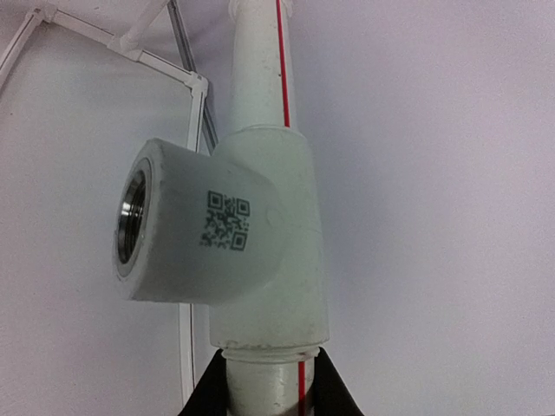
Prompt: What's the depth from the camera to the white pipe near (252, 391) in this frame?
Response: 6.6 cm

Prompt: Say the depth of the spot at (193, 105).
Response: 58.9 cm

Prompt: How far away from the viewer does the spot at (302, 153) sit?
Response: 8.8 cm

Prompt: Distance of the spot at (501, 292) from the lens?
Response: 35.3 cm

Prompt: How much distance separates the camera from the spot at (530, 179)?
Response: 31.3 cm

